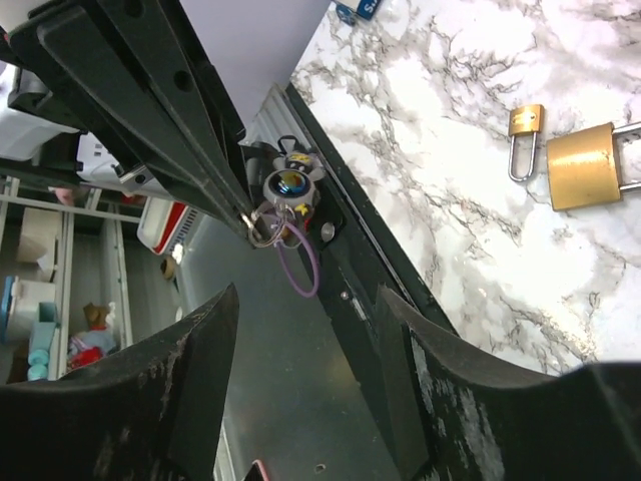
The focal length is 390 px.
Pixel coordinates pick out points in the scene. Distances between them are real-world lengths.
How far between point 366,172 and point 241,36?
36.8cm

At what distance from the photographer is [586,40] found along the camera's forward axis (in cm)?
35.3

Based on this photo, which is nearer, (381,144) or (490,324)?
(490,324)

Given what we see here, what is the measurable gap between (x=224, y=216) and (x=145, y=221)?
224.5 cm

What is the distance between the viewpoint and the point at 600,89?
0.34m

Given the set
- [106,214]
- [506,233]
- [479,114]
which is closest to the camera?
[506,233]

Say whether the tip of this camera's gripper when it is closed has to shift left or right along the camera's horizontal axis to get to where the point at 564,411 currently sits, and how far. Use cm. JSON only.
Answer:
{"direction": "right", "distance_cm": 3.0}

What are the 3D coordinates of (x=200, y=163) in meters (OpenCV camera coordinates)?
(-0.057, -0.037, 0.183)

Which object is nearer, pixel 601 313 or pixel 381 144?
pixel 601 313

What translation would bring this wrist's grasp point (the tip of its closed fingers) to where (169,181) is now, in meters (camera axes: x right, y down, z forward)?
(-0.082, -0.054, 0.076)

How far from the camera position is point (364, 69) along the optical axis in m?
0.59

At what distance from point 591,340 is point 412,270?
197 millimetres

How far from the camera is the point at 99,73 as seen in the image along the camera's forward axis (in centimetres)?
16.4

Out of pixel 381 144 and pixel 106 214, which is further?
pixel 106 214

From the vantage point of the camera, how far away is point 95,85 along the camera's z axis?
164 millimetres

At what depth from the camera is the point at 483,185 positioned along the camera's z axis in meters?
0.41

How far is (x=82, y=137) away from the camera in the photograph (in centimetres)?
49.2

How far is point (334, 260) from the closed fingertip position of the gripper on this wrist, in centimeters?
43.1

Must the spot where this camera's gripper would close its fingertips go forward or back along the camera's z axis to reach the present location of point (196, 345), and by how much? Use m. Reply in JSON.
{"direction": "back", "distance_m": 0.052}

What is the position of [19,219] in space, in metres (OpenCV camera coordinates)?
(-1.922, -0.144, 2.460)

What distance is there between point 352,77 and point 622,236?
0.43 m

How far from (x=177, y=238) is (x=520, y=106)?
6.593 feet

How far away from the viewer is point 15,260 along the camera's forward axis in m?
2.29

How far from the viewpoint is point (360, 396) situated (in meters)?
0.51

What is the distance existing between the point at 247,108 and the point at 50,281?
2052 millimetres

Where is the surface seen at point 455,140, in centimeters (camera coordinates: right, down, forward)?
(15.1, -11.6, 44.8)

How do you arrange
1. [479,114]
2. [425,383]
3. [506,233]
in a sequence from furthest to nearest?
[479,114], [506,233], [425,383]
